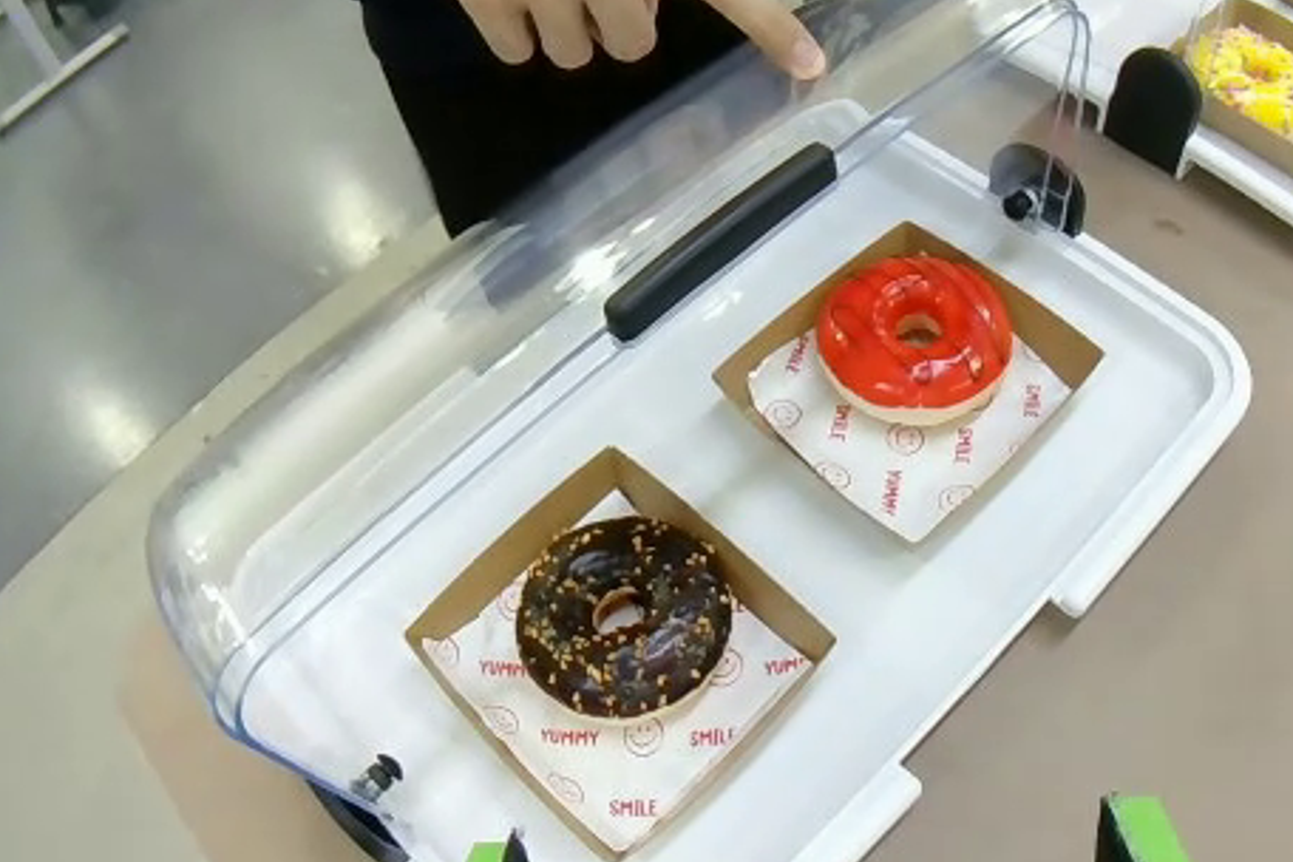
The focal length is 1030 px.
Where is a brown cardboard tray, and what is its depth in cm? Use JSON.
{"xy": [611, 472], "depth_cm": 46.6}
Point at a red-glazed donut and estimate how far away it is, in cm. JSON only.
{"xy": [914, 336], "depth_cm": 50.7}
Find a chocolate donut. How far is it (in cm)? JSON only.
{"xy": [630, 670], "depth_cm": 41.4}
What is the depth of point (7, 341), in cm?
178.5
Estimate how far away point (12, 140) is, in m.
2.145
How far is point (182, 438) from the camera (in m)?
1.561
